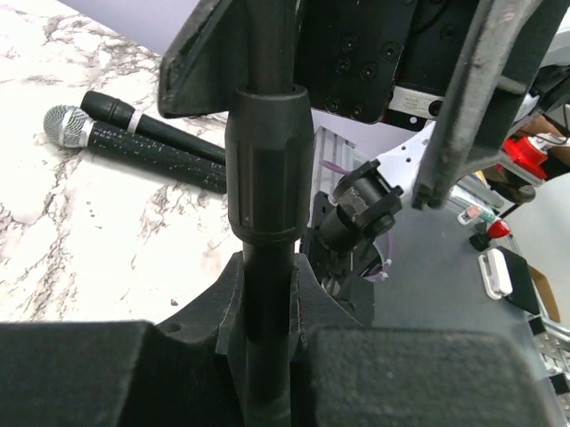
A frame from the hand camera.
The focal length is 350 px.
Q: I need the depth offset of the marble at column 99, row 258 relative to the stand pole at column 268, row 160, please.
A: Approximately 28.4 cm.
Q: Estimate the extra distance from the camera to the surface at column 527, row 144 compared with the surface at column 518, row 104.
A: Approximately 111.6 cm.
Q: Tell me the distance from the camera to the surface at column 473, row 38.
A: Approximately 7.1 cm.
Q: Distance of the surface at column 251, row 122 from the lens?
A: Approximately 8.4 cm.
